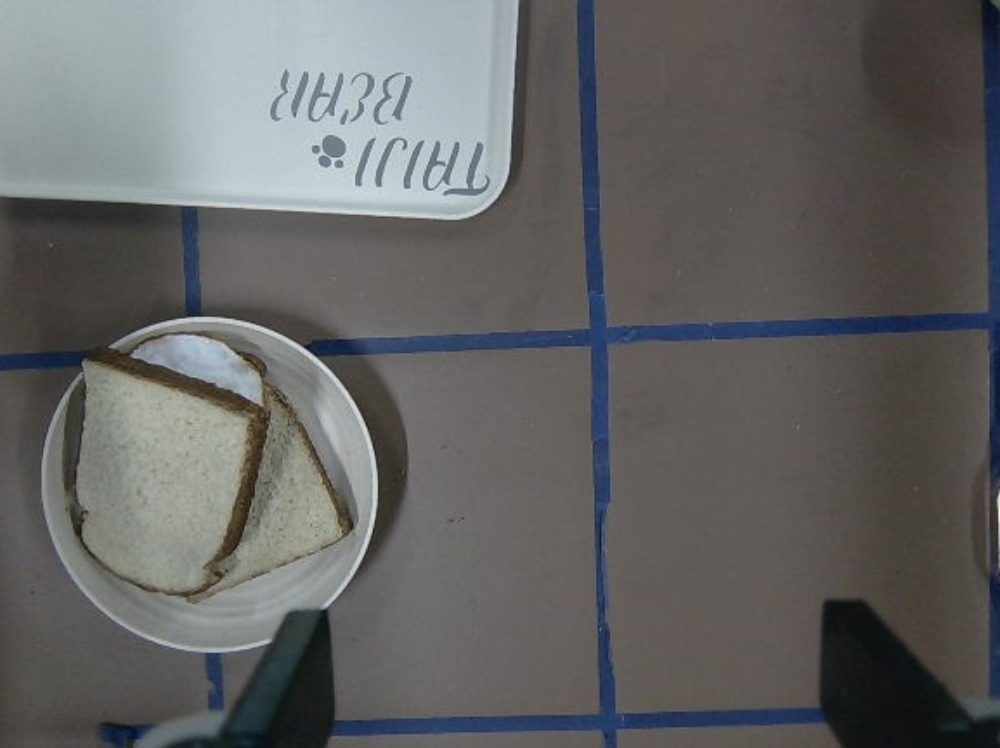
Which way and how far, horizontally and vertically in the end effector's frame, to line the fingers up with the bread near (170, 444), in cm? Go 20.5 cm to the left and 3.8 cm down.
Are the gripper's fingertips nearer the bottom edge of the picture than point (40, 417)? Yes.
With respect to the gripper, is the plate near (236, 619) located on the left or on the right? Left.
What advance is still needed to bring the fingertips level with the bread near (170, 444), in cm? Around 29.2 cm forward.
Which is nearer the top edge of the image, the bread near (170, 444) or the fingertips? The bread near (170, 444) is closer to the top edge than the fingertips.
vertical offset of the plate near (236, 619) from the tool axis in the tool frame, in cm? Move the gripper 15.2 cm down.
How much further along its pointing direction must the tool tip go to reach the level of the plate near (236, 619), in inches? Roughly 12.3 in.
